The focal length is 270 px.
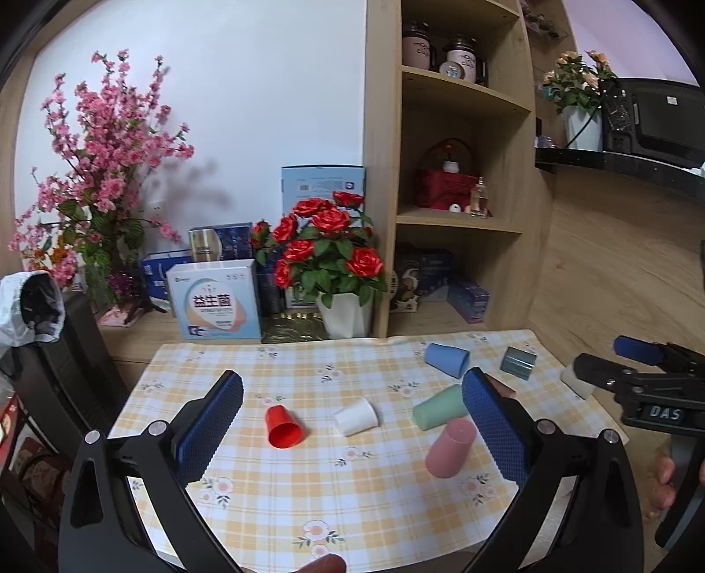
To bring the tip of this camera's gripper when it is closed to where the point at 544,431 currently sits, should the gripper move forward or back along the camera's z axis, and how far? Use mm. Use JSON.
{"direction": "back", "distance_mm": 70}

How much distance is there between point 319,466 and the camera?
402mm

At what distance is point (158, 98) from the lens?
2.113 feet

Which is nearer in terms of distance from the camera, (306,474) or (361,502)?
(361,502)

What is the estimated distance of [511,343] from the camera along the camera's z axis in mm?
744

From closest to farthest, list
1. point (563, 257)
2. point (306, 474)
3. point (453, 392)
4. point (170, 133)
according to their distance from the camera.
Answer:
1. point (306, 474)
2. point (453, 392)
3. point (563, 257)
4. point (170, 133)

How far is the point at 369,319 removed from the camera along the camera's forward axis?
0.771 m

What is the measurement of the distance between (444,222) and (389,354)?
0.370 m

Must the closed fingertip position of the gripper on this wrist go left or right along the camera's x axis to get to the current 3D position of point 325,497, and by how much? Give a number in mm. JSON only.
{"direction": "left", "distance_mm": 40}

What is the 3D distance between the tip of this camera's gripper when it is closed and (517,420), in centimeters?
8.2

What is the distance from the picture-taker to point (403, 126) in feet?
2.698

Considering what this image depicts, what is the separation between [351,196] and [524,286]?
61.4cm

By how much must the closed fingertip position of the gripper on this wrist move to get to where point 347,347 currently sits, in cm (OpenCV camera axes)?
(-0.9, 11.1, 59.6)

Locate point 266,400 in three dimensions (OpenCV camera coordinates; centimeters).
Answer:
(-18.3, 23.5, 54.0)

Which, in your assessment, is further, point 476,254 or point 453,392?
point 476,254

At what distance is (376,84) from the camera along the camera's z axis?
0.610 metres

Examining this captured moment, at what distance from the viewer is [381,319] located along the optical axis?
0.727 m

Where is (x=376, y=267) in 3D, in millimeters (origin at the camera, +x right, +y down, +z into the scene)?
(55, -55, 592)

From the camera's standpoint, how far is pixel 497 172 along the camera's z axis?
2.433 feet

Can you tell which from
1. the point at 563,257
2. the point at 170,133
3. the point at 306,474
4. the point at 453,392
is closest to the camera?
the point at 306,474

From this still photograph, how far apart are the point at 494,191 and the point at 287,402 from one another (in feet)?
2.888

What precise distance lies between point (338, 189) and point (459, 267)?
584 millimetres

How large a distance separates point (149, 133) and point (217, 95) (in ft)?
1.006

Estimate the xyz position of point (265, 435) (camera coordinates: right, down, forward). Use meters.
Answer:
(-0.163, 0.274, 0.454)

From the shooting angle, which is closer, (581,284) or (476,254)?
(581,284)

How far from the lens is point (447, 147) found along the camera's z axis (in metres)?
0.771

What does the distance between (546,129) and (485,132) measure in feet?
0.793
